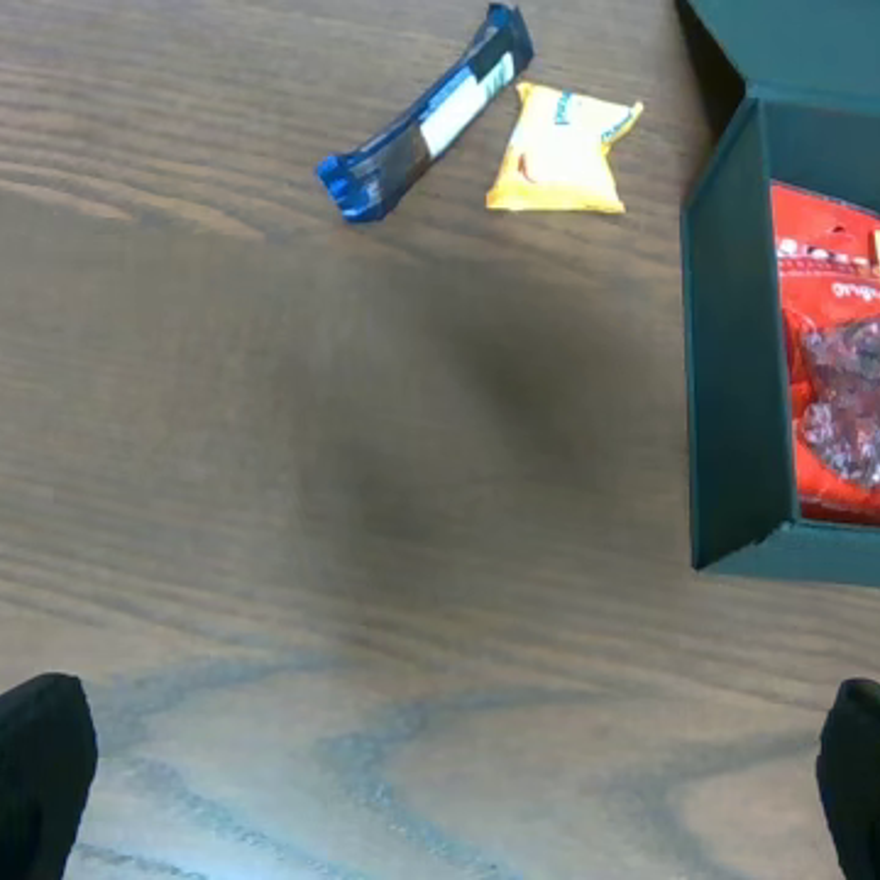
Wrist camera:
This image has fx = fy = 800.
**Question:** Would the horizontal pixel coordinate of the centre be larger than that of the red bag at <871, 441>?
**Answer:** no

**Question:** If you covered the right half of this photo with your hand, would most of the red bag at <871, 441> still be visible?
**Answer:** no

